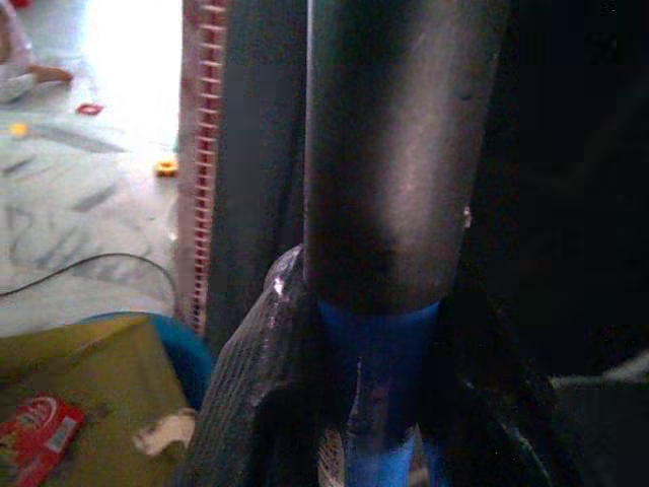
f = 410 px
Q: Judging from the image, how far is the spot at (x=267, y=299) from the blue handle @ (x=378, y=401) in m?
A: Best guess: 0.026 m.
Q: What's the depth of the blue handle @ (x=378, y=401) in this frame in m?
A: Roughly 0.070 m from the viewpoint.
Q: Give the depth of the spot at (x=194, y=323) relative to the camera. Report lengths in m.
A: It's roughly 0.785 m from the lens.
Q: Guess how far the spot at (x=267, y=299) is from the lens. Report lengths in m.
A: I'd estimate 0.071 m.
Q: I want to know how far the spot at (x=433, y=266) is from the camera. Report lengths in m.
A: About 0.060 m.
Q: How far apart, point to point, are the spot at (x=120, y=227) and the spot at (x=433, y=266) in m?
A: Just about 1.219 m.
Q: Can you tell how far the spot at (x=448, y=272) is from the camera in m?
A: Somewhere near 0.064 m.
